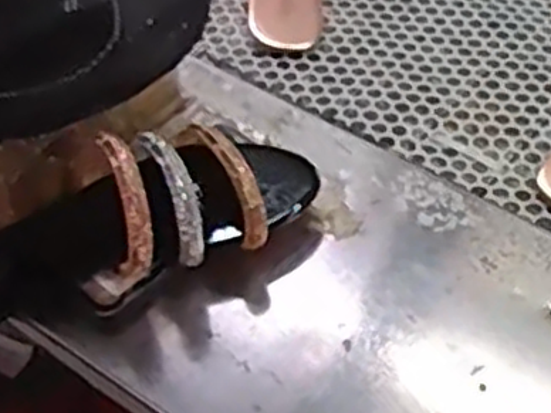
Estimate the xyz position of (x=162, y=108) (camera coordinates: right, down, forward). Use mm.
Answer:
(-80, -70, 661)

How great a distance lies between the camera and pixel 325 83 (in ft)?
2.41

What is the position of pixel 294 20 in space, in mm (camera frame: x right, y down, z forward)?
(17, -157, 777)

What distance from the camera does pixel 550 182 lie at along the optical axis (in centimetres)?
64.1

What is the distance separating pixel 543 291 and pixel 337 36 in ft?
1.01

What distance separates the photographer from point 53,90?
0.53 meters

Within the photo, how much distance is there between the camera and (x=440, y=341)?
53.0 cm

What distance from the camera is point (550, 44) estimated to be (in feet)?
2.50

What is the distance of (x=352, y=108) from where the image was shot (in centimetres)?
71.0

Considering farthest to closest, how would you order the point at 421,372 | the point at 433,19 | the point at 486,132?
1. the point at 433,19
2. the point at 486,132
3. the point at 421,372

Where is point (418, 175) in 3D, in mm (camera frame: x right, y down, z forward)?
(98, -21, 624)

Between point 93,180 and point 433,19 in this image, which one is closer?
point 93,180

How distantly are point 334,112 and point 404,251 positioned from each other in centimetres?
16.6

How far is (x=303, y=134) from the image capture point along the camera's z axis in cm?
65.1

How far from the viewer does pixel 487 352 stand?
52.5 centimetres

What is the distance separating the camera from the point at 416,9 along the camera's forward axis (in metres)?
0.80

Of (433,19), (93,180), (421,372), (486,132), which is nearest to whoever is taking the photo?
(421,372)

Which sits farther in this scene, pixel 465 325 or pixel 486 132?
pixel 486 132

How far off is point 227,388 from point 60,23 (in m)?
0.23

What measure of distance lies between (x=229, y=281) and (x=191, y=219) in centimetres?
7.3

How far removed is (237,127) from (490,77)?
22.2cm

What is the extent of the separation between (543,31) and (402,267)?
319mm

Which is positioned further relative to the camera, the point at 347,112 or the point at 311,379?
the point at 347,112
